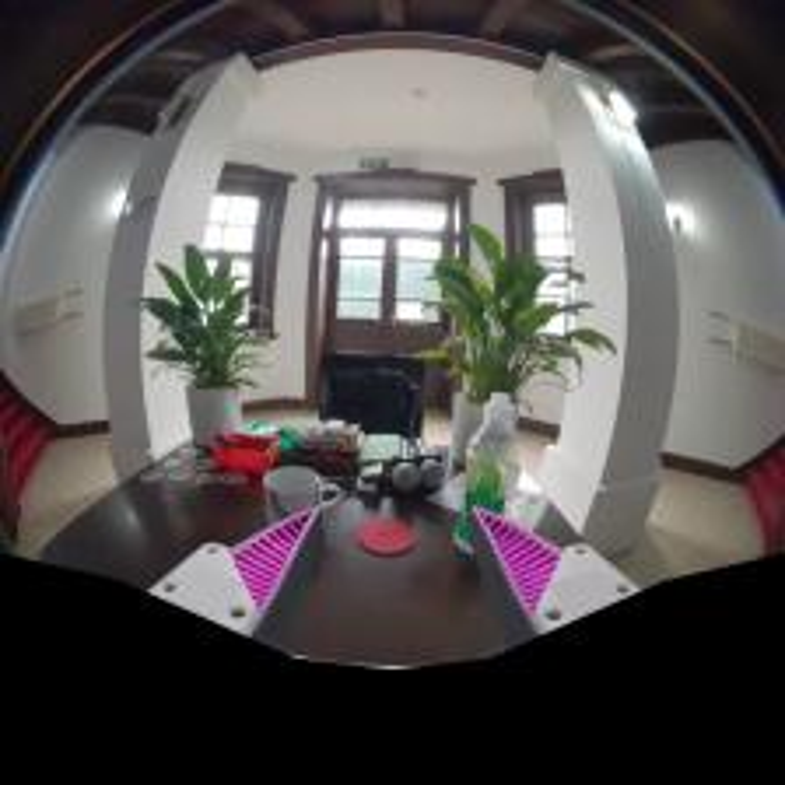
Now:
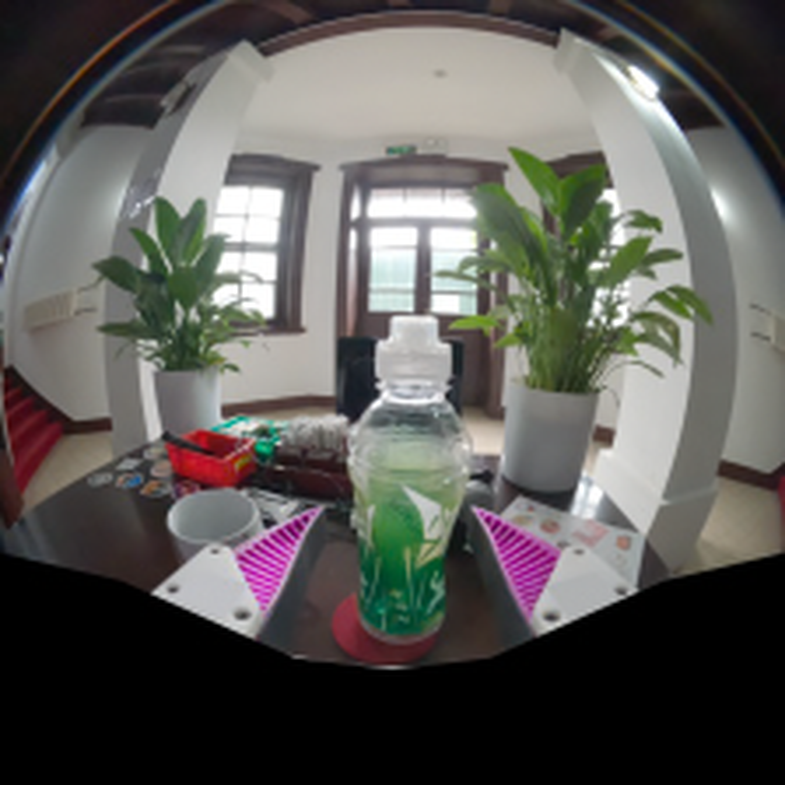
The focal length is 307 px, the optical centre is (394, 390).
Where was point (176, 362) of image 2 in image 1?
[208, 381]
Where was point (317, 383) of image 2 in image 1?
[289, 387]
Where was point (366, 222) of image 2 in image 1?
[337, 232]
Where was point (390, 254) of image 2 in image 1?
[359, 263]
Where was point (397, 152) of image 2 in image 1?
[371, 166]
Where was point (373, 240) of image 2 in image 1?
[343, 249]
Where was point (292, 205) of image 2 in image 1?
[268, 213]
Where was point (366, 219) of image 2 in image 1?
[337, 229]
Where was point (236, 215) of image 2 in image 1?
[215, 222]
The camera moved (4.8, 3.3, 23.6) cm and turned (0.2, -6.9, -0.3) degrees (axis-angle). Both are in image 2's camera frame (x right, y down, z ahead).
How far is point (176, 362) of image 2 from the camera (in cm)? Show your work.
Match in image 1: (208, 381)
Lens distortion: too large to triangulate
Depth by eye ≈ 50.8 cm
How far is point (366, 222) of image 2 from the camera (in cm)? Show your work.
Match in image 1: (337, 232)
Lens distortion: too large to triangulate
Depth by eye ≈ 305.7 cm
